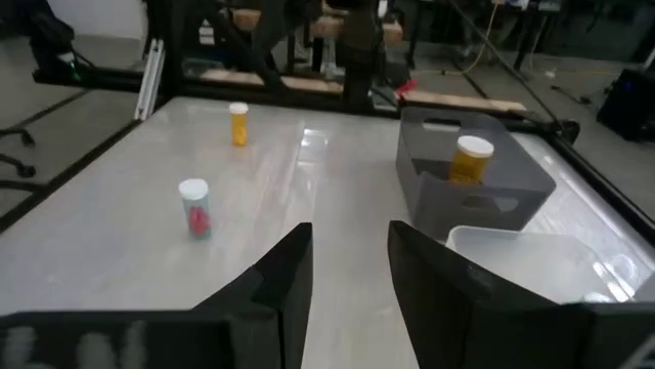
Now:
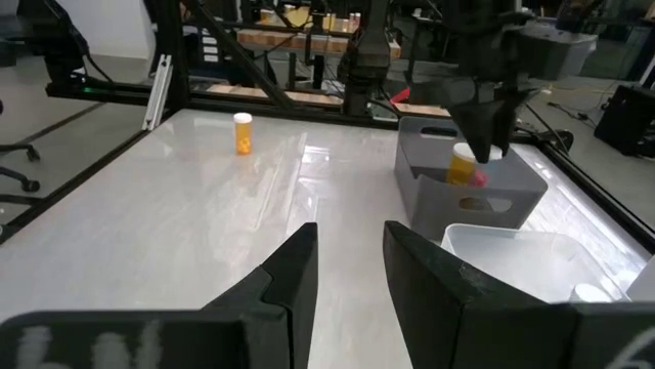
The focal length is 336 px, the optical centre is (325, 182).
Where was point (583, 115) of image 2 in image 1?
[586, 99]
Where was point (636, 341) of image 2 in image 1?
on the gripper
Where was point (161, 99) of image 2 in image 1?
[153, 88]
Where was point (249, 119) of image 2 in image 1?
[245, 109]
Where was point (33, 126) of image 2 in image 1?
[25, 111]
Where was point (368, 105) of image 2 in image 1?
[369, 92]
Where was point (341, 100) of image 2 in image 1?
[340, 87]
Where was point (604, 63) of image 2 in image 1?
[610, 44]
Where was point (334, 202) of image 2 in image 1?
[333, 197]
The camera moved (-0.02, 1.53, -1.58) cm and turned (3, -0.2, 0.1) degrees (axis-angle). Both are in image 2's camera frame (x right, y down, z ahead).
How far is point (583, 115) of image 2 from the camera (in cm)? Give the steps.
In image 1: (586, 99)
Lens distortion: small
Corrected for the turn = (586, 99) rotated by (-3, 0.2, -0.1) degrees = (585, 117)
Shift in x = 585 - 583 = 2 px, too small to triangulate
Depth ≈ 331.6 cm
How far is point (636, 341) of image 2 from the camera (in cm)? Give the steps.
In image 1: it moves with the camera, so can't triangulate
Depth ≈ 3.7 cm
